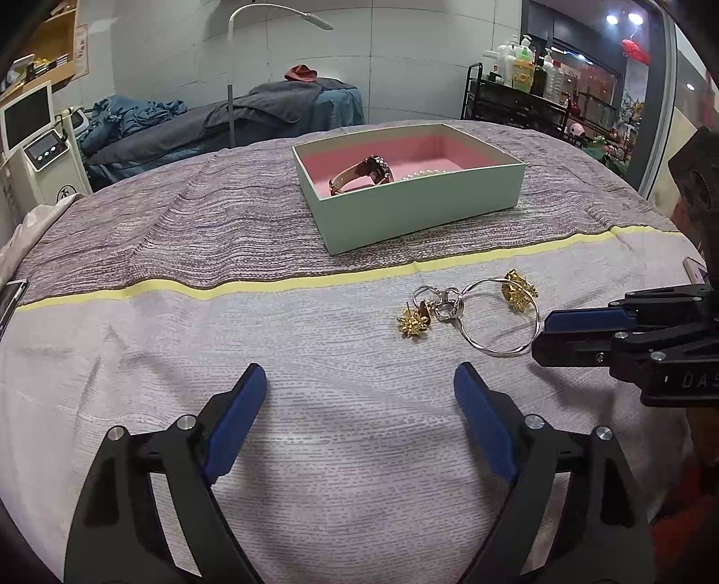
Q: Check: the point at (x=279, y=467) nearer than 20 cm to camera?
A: yep
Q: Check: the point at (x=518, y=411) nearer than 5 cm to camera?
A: nope
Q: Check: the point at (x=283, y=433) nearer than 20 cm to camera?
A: yep
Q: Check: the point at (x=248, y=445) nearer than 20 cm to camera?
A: yep
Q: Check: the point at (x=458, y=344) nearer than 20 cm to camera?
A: yep
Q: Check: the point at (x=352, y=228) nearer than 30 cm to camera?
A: yep
